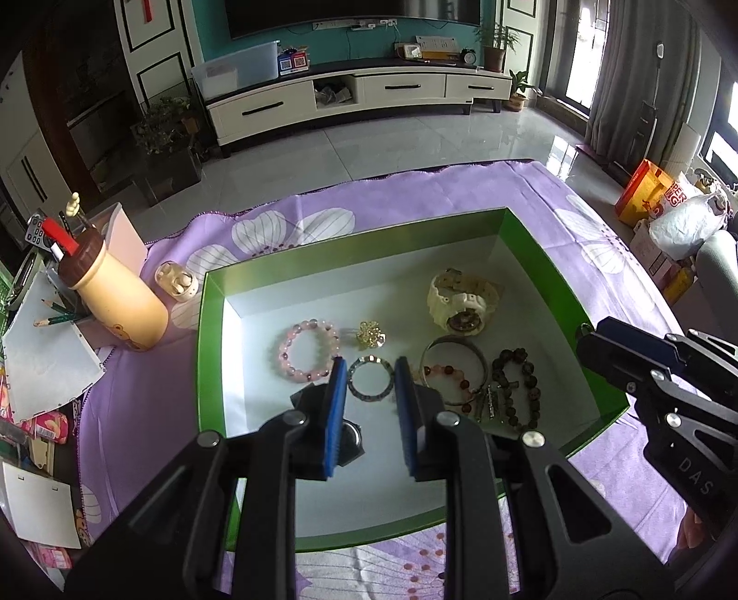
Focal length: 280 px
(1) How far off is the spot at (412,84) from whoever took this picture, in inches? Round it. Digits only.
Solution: 55
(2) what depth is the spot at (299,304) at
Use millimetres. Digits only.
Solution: 269
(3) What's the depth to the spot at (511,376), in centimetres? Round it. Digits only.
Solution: 22
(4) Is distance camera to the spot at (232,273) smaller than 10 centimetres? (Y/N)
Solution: N
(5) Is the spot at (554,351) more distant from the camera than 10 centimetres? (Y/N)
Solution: Y
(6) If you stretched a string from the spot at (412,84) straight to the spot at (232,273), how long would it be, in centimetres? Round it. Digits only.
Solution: 177
